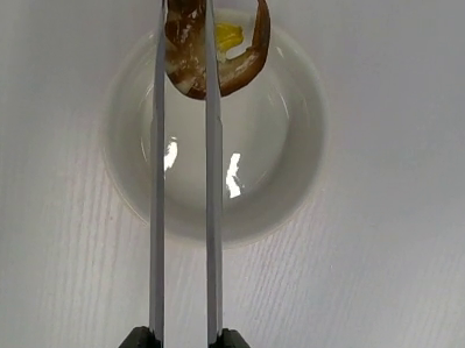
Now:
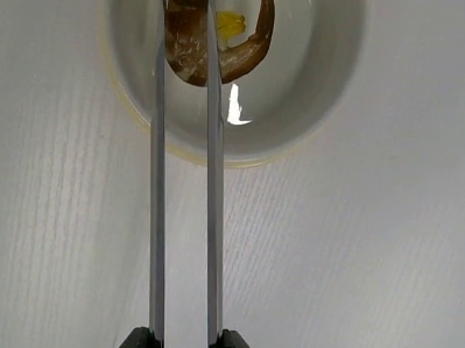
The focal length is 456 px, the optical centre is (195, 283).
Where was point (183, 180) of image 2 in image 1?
[183, 252]
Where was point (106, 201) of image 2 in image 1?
[116, 272]
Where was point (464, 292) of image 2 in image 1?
[454, 347]
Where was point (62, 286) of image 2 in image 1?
[79, 345]
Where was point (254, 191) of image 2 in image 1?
[247, 260]
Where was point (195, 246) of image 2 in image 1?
[196, 308]
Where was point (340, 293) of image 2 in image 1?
out of view
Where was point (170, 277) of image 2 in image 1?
[175, 336]
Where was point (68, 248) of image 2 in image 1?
[83, 312]
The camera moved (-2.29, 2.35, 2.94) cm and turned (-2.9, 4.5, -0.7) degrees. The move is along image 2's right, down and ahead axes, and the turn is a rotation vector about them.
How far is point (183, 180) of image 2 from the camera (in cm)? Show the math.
Match in image 1: (183, 252)
Lens distortion: small
With the camera's turn undone = (183, 252) rotated by (2.9, -4.5, 0.7) degrees = (147, 228)
Disparity in y = 228 − 180 = 48 px
Pixels from centre = 228 − 283 = -55 px
Depth = (focal length × move down − pixels from centre × move ahead) / disparity = (456 × 2.35 − (-55) × 2.94) / 48 = (1071.6 − (-161.7)) / 48 = 1233.3 / 48 = 25.7 cm
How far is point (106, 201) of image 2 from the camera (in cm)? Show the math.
Match in image 1: (116, 272)
Lens distortion: small
With the camera's turn undone = (116, 272) rotated by (2.9, -4.5, 0.7) degrees = (79, 247)
Disparity in y = 247 − 201 = 46 px
Pixels from centre = 247 − 283 = -36 px
Depth = (focal length × move down − pixels from centre × move ahead) / disparity = (456 × 2.35 − (-36) × 2.94) / 46 = (1071.6 − (-105.84)) / 46 = 1177.44 / 46 = 25.6 cm
